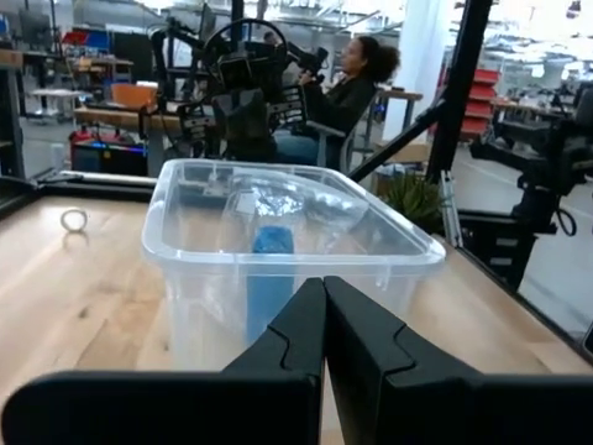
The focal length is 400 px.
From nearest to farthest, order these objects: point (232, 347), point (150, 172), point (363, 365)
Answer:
point (363, 365) → point (232, 347) → point (150, 172)

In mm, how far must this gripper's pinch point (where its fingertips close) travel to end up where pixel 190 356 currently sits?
181

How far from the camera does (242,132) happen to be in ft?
1.798

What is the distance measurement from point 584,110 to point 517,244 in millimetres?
280

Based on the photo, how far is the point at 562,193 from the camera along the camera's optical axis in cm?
81.3

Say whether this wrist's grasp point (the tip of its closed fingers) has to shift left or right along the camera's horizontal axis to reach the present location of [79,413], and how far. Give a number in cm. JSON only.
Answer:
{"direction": "left", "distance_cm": 2.7}

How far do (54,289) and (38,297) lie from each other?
0.020 metres

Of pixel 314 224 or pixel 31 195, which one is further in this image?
pixel 31 195

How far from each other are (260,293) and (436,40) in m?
4.556

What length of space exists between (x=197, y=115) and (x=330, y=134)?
7.045ft

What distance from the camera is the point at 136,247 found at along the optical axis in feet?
1.820

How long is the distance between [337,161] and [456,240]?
81.35 inches

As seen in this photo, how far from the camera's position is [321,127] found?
2.569 meters

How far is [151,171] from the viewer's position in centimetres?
235.2

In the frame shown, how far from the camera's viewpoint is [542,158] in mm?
802

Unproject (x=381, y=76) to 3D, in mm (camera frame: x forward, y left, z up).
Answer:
(2795, -586, 1019)

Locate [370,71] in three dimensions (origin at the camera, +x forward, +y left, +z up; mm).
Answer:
(2759, -503, 1040)

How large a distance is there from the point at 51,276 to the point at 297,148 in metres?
2.242

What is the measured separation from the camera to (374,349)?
66 millimetres

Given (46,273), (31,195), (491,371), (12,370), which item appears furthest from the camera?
(31,195)

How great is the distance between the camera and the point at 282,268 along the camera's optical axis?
22.6cm

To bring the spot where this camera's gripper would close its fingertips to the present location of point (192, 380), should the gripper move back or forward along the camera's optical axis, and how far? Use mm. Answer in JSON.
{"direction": "back", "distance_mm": 75}

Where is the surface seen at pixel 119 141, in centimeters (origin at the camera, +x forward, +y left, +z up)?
(250.1, 112.2, 51.1)

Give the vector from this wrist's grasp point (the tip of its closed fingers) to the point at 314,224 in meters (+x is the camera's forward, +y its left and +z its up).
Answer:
(0.281, -0.009, 0.018)

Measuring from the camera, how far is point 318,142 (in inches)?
106.36

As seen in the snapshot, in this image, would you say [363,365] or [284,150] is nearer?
[363,365]

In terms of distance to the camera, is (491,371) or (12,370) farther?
(491,371)
